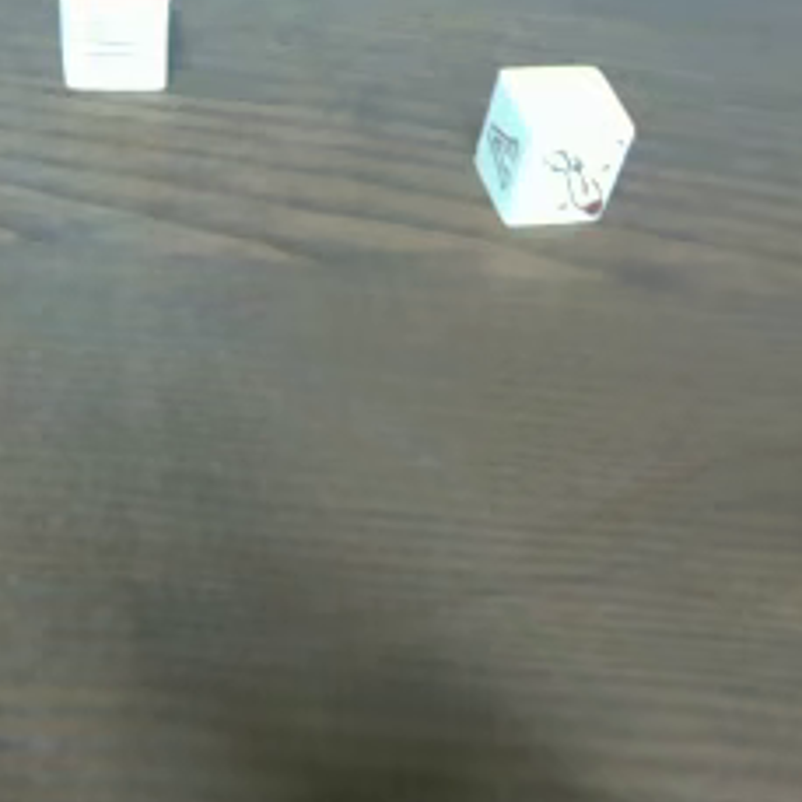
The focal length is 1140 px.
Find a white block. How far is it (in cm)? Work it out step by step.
Position in the image: (558, 127)
Endpoints: (555, 68), (555, 222)
Apparent size = 222 − 68 = 154 px
Actual size ≈ 4.0 cm
Distance = focal length × actual size ÷ apparent size = 1140 × 4.0 ÷ 154 = 29.6 cm
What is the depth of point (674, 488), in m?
0.267
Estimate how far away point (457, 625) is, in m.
0.239
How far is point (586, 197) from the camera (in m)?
0.312
